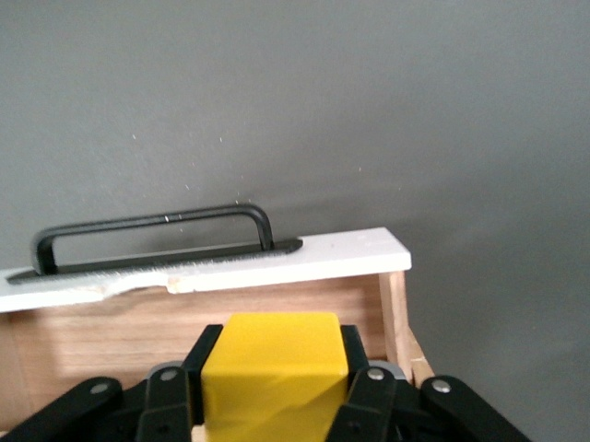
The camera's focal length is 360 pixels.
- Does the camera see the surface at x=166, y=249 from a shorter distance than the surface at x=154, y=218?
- No.
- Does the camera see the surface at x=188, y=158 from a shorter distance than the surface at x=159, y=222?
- No.
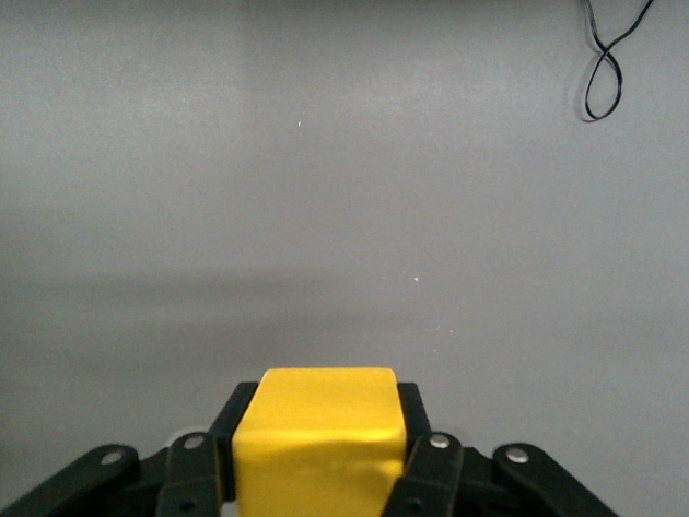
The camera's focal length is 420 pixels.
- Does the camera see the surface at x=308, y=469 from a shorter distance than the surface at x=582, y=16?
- Yes.
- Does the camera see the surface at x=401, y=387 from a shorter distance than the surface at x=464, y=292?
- Yes.
